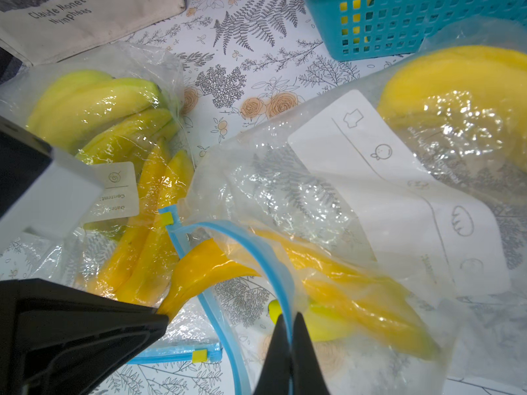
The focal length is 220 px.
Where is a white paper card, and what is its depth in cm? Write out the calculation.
Location: (117, 202)
Opposite edges: (104, 163), (111, 218)
Size in pixels = sqrt((111 - 104)^2 + (218 - 163)^2) = 55 px
Real size ≈ 5.2 cm
Depth = focal length * real size / size in pixels = 220 * 5.2 / 55 = 20.8 cm
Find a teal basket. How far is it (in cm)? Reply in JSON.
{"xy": [366, 29], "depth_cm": 22.5}
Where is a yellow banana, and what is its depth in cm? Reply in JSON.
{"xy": [144, 288], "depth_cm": 21.6}
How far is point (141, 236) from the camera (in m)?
0.23
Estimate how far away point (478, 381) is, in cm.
16.1
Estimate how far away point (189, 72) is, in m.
0.33
